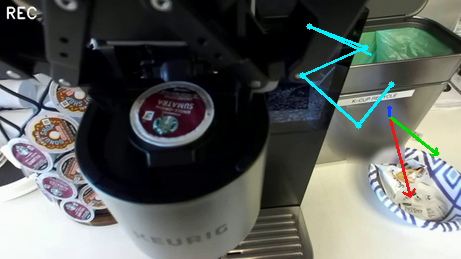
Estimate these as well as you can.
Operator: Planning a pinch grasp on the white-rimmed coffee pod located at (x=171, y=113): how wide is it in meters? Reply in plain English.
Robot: Around 0.05 m across.
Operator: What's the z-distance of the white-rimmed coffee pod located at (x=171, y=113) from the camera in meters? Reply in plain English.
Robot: Depth: 0.16 m.
